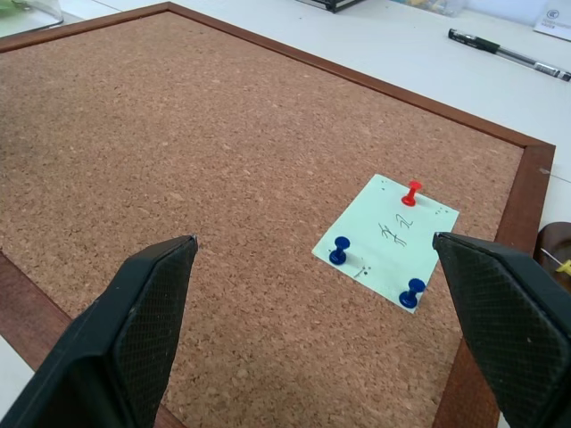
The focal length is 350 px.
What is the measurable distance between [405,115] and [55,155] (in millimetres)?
231

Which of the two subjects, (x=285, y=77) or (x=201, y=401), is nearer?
(x=201, y=401)

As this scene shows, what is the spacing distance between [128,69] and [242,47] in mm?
104

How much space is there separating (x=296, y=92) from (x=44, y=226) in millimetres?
190

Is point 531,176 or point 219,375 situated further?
point 531,176

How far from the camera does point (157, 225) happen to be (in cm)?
16.1

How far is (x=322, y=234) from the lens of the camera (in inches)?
6.62

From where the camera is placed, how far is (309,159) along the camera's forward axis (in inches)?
8.21

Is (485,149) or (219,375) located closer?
(219,375)

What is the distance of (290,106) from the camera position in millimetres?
249

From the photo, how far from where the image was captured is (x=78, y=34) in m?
0.31

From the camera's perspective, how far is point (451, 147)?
23.3cm

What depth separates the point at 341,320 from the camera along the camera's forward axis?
137 millimetres

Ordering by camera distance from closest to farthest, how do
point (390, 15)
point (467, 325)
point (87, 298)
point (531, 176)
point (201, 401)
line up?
point (467, 325) < point (201, 401) < point (87, 298) < point (531, 176) < point (390, 15)

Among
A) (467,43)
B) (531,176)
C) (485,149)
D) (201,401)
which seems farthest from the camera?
(467,43)

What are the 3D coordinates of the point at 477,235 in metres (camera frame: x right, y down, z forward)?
(0.101, 0.011, 0.178)

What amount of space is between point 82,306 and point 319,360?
9.1 centimetres

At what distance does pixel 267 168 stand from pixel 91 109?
12.4cm

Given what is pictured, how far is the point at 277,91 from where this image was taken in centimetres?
26.3

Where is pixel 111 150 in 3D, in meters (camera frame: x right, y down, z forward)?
(-0.096, -0.036, 0.195)

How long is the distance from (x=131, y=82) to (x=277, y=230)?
17.1 cm

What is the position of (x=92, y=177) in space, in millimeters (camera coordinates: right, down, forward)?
(-98, -19, 179)

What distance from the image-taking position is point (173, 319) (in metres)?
0.08
